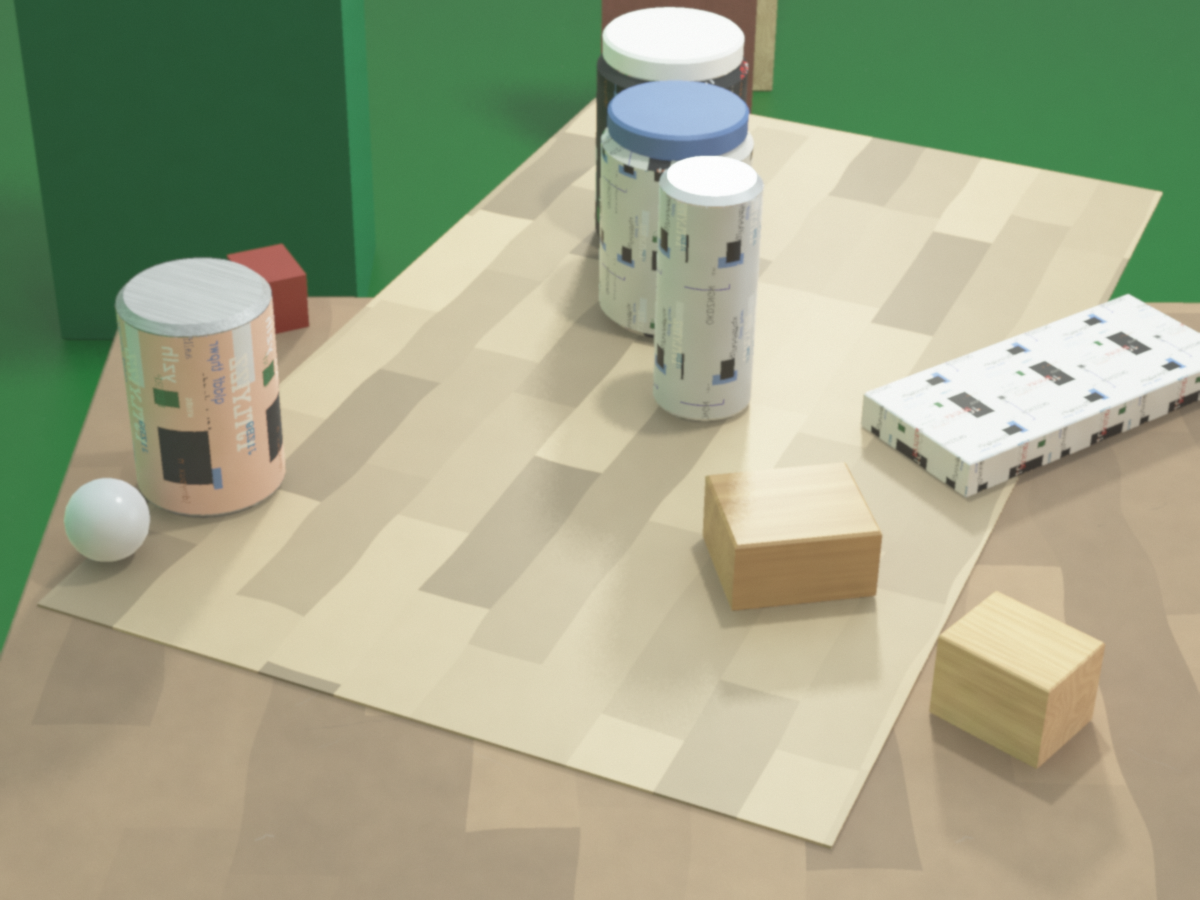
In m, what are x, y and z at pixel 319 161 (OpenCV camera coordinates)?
(-0.351, -0.361, 2.695)

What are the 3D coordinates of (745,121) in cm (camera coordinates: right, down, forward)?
(7.9, -17.9, 117.2)

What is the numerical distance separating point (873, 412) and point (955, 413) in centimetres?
4.3

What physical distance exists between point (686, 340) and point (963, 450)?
0.502 ft

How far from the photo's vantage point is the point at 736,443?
113.1 centimetres

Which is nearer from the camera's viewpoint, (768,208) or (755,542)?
(755,542)

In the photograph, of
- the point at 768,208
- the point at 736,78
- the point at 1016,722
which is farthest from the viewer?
the point at 768,208

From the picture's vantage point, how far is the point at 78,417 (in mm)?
2675

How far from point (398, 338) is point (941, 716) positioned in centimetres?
42.0

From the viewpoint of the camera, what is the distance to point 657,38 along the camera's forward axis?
1251 mm

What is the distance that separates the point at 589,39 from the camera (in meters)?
3.73

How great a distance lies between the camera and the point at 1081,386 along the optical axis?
1143mm

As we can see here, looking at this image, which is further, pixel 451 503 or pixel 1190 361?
pixel 1190 361

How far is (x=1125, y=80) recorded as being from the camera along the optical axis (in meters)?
3.60

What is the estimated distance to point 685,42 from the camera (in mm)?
1246

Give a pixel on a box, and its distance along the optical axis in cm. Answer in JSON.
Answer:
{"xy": [1039, 394], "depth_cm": 113.5}

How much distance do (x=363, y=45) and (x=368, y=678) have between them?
2.02 meters

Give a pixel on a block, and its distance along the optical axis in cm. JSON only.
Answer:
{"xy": [1016, 678], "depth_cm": 90.6}

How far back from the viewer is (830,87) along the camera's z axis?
3565 millimetres
